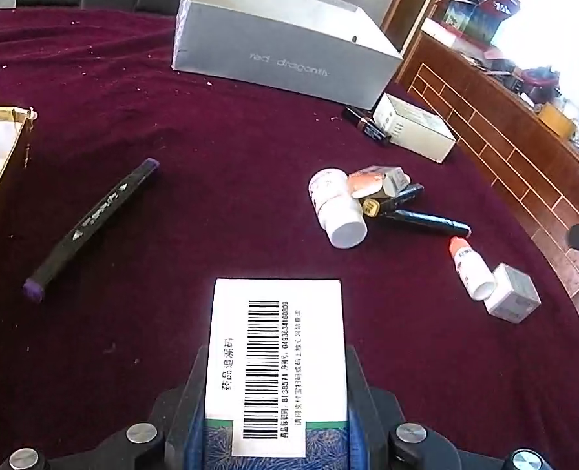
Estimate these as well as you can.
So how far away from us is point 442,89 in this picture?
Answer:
121 cm
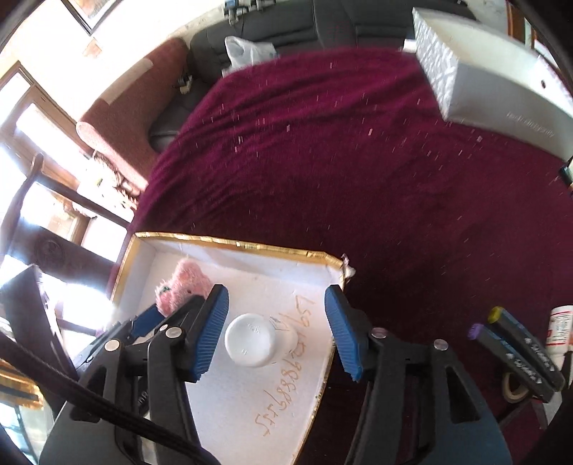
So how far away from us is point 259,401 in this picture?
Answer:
14 cm
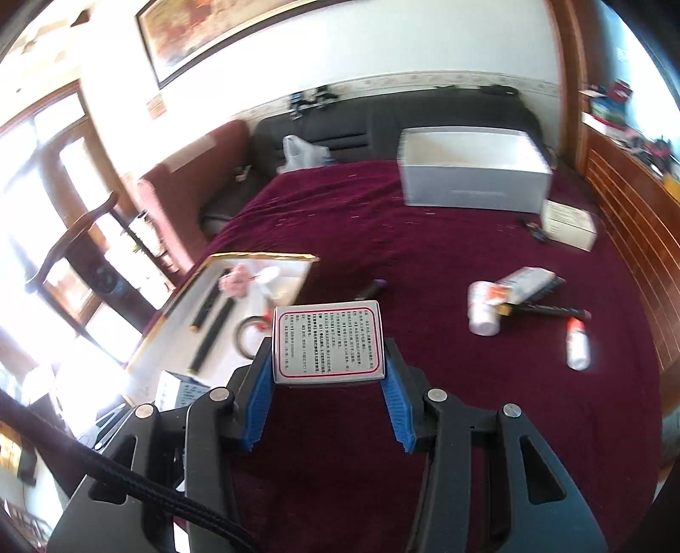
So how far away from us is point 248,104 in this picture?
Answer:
152 cm
